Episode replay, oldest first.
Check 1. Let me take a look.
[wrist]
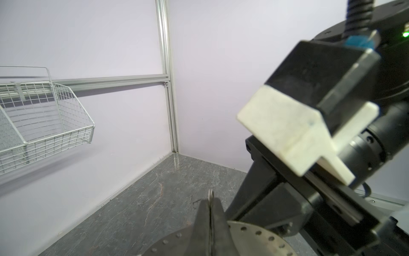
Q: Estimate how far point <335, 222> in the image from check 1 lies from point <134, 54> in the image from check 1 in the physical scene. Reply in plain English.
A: distance from point <134, 54> in the image from check 1 to point <335, 222> in the image from check 1 is roughly 27.2 inches
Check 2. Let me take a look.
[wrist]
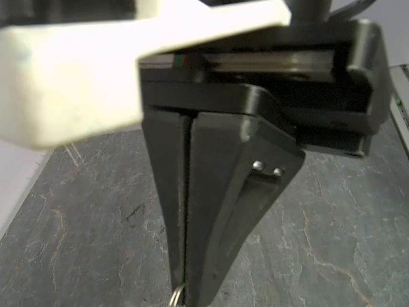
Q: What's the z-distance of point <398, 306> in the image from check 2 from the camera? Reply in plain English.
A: Along the camera's viewing axis, point <398, 306> in the image from check 2 is 15.4 inches out.
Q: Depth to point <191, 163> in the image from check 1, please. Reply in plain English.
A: The depth of point <191, 163> in the image from check 1 is 28.6 inches.
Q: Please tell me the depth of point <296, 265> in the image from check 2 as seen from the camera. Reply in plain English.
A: In camera coordinates, point <296, 265> in the image from check 2 has a depth of 17.4 inches.
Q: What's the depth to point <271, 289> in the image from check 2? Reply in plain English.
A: From the lens, point <271, 289> in the image from check 2 is about 16.8 inches away.
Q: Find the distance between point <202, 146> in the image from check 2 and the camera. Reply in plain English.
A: The camera's distance to point <202, 146> in the image from check 2 comes out to 4.5 inches.
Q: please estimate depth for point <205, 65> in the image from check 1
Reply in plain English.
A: Point <205, 65> in the image from check 1 is at a depth of 25.7 inches.
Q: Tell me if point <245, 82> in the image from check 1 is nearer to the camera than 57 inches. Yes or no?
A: Yes.
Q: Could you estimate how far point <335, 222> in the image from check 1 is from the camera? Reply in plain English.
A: The camera sees point <335, 222> in the image from check 1 at a depth of 3.9 inches.
